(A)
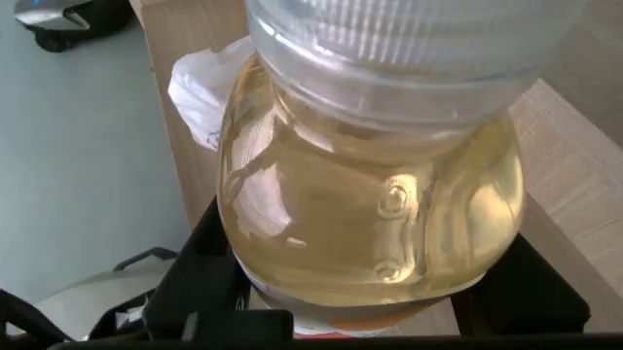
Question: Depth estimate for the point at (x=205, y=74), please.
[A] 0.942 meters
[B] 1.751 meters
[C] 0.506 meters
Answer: [C] 0.506 meters

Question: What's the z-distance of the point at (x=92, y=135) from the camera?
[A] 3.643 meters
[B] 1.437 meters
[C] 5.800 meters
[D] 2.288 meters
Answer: [B] 1.437 meters

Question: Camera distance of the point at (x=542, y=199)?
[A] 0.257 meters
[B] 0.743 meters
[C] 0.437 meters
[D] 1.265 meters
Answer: [C] 0.437 meters

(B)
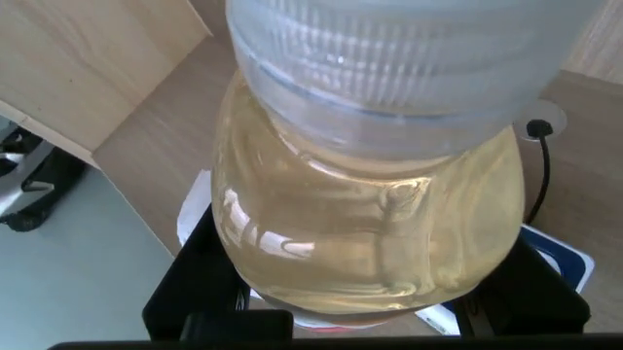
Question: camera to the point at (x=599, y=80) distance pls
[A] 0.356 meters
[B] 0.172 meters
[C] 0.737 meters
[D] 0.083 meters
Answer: [A] 0.356 meters

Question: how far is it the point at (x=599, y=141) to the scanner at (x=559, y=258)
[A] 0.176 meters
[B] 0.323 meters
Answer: [A] 0.176 meters

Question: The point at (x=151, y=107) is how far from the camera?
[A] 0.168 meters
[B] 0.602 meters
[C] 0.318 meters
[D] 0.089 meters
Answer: [B] 0.602 meters

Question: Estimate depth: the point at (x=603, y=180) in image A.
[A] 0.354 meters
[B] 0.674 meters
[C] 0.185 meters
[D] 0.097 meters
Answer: [A] 0.354 meters

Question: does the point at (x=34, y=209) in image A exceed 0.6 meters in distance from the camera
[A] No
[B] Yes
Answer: [B] Yes

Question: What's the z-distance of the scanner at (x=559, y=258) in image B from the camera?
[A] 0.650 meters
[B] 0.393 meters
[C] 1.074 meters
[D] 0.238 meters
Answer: [D] 0.238 meters

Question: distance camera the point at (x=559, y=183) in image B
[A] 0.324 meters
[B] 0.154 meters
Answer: [A] 0.324 meters

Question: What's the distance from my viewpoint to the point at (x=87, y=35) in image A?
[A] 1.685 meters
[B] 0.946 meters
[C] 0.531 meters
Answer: [A] 1.685 meters

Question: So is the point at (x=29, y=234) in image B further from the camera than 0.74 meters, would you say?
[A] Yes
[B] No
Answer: [A] Yes

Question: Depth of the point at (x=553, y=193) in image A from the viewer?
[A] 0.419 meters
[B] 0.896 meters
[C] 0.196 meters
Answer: [A] 0.419 meters

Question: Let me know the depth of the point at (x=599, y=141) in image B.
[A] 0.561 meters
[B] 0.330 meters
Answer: [B] 0.330 meters

